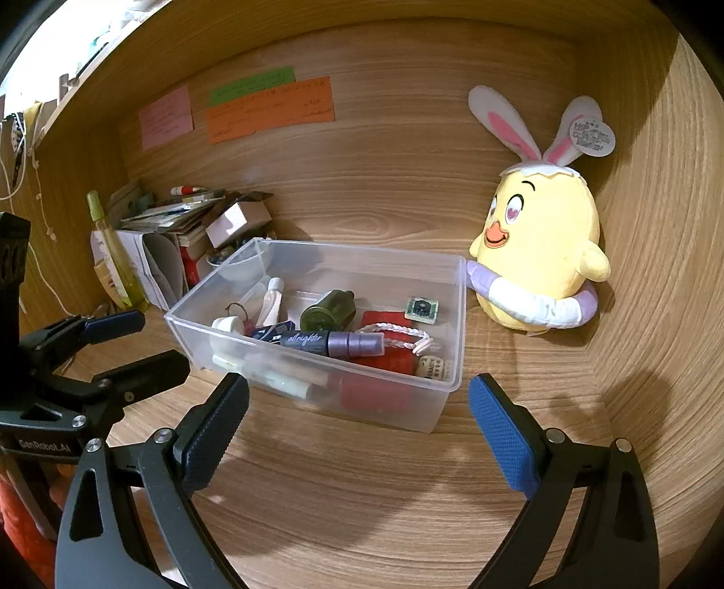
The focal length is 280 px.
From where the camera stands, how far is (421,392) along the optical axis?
0.161m

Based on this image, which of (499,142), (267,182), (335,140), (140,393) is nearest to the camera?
(140,393)

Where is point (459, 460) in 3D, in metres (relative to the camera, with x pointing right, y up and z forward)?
(0.078, -0.120, 0.177)

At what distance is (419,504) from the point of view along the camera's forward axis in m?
0.154

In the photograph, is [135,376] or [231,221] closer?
[135,376]

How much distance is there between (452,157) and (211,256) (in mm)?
356

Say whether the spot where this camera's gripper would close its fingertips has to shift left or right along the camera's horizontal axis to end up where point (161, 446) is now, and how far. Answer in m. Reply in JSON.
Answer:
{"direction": "left", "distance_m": 0.057}

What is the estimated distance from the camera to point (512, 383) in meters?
0.225

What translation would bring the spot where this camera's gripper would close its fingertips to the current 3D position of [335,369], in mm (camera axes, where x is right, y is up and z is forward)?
(-14, -6, 44)

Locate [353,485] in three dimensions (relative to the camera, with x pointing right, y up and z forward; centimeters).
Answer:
(-0.2, -13.3, 17.0)

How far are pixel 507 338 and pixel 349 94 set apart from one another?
344 millimetres

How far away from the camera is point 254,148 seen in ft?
1.131

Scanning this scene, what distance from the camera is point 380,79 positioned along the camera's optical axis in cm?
25.9

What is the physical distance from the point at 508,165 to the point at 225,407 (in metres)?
0.372

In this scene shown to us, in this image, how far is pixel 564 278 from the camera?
192 millimetres

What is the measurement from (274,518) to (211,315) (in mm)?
212

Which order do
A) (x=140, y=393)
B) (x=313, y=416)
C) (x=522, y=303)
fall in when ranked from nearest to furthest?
(x=140, y=393) < (x=522, y=303) < (x=313, y=416)

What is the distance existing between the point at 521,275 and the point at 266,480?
0.877ft

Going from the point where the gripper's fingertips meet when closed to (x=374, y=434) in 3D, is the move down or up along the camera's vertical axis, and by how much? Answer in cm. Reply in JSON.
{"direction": "down", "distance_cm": 6.9}

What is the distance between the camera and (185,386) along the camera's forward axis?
25.0 cm

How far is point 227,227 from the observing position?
346 millimetres

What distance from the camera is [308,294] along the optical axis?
0.356 metres

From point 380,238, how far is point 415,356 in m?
0.206

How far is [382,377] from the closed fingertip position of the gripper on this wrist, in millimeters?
38

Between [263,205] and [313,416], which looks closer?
[313,416]

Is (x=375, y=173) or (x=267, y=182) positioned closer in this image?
(x=375, y=173)

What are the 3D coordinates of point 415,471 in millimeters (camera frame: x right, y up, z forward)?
(44, -125, 175)
